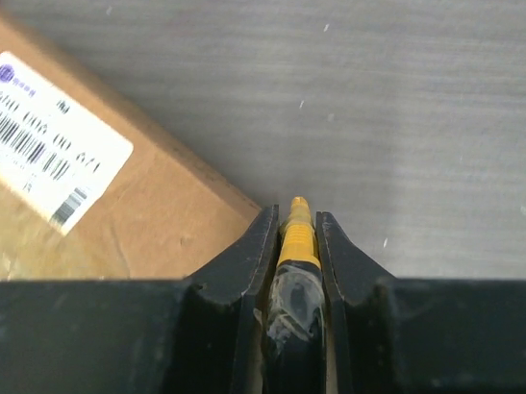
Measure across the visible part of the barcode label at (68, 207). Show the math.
Actual size ≈ 1.8 cm
Opposite edges: (56, 222), (84, 189)
Apparent size = √((84 − 56)² + (222 − 189)²) = 43 px
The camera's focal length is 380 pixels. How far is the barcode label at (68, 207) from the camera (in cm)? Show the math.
Distance = focal length × actual size ÷ apparent size = 380 × 1.8 ÷ 43 = 15.9 cm
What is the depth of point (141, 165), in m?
0.163
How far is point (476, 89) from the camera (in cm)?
25.6
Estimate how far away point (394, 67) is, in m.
0.258
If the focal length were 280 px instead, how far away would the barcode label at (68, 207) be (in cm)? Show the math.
Distance = focal length × actual size ÷ apparent size = 280 × 1.8 ÷ 43 = 11.7 cm
